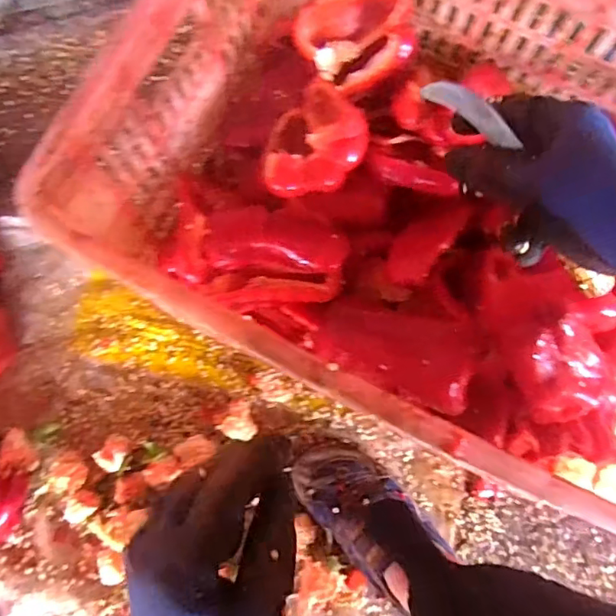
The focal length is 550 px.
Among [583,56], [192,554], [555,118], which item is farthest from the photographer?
[583,56]

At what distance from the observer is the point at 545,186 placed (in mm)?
314

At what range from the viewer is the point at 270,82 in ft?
1.924

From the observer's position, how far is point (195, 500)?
0.262m

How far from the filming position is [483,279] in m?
0.491

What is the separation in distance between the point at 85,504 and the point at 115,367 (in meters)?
0.144

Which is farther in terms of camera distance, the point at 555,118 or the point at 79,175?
the point at 79,175

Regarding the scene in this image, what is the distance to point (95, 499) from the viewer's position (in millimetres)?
570

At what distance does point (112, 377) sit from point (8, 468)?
0.133 metres

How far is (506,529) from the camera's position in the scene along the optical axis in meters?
0.589

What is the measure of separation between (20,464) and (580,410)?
0.535 meters

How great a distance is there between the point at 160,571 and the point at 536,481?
0.214 metres

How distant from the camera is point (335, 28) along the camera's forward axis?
1.680 feet

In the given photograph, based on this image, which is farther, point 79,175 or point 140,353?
point 140,353

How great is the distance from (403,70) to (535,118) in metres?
0.208

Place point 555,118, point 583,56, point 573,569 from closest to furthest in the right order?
point 555,118, point 583,56, point 573,569

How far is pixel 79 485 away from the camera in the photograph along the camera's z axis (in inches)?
22.24

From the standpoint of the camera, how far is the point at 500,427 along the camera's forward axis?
497 millimetres

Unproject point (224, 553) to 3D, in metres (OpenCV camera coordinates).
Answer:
(-0.038, 0.112, 0.252)

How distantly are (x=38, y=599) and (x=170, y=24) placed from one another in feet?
1.822

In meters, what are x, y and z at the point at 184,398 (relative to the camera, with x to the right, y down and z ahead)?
(-0.137, 0.101, 0.611)

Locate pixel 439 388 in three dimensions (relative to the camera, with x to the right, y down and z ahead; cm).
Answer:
(10.7, 6.6, 44.9)

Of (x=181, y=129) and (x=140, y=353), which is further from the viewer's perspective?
(x=140, y=353)
